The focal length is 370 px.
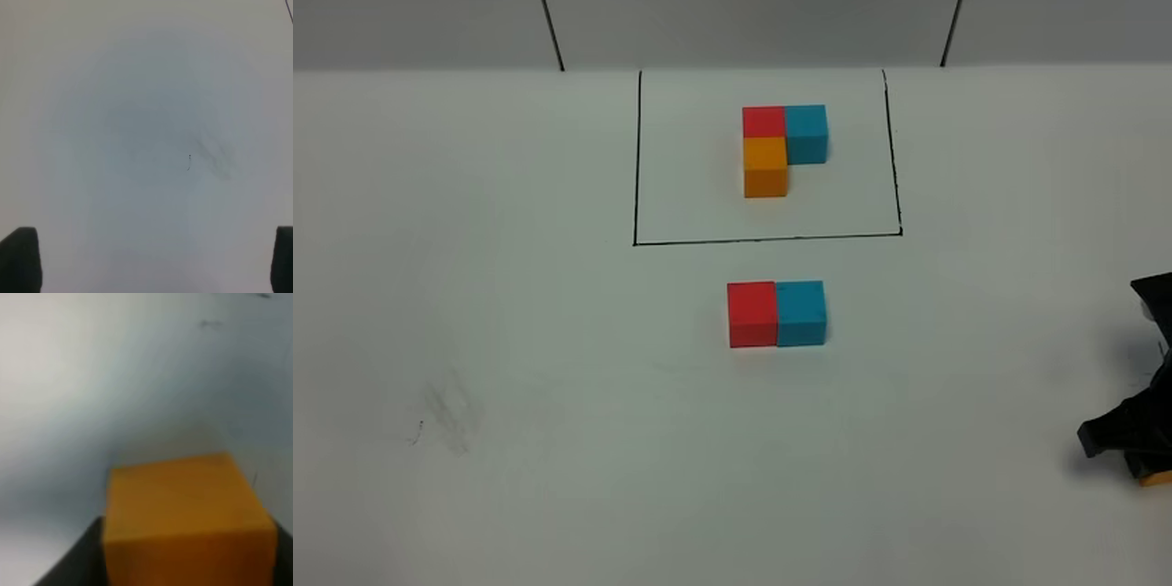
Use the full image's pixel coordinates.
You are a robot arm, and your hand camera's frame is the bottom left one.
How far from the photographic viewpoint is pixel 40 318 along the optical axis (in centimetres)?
10.4

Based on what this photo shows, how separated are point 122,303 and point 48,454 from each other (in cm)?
5.1

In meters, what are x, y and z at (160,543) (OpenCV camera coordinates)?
(0.003, 0.025, 0.088)

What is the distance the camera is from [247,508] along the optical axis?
0.093m

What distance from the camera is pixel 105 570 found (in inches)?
3.61

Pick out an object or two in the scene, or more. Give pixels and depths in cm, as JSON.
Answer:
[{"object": "orange block", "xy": [187, 518], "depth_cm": 9.2}]

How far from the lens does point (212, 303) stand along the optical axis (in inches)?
4.09

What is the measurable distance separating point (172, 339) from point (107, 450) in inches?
1.56

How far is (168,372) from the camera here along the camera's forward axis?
11.0 cm

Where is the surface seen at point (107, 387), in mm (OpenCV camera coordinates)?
(-12, -16, 111)

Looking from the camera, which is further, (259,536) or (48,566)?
(48,566)

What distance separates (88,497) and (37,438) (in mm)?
26

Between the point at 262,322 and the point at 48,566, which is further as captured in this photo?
the point at 48,566

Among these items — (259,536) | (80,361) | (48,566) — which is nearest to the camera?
(259,536)

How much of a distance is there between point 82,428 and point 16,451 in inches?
0.85

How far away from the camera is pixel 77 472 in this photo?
0.119m

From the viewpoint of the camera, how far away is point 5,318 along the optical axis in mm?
103

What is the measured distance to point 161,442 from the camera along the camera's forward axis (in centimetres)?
11.7
